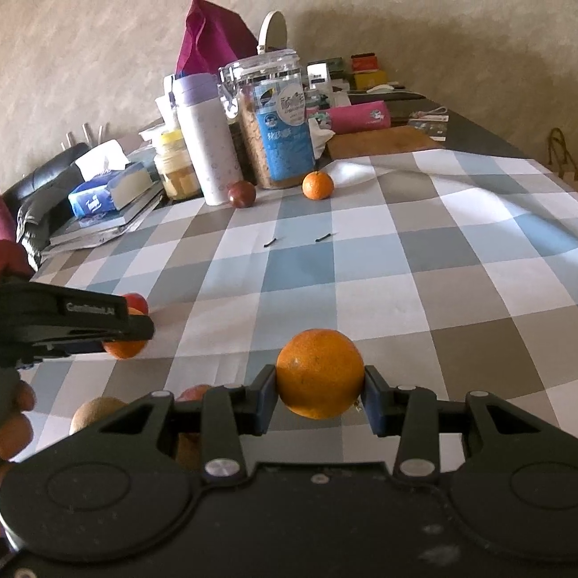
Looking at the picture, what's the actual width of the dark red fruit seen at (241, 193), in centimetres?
3.8 cm.
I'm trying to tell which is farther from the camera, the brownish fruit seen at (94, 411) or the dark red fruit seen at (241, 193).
The dark red fruit.
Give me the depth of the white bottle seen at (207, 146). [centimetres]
40.3 cm.
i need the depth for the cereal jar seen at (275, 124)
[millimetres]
388 mm.
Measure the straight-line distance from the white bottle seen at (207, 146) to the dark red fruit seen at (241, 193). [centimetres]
8.6 cm.
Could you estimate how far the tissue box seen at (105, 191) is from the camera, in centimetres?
47.4 cm.
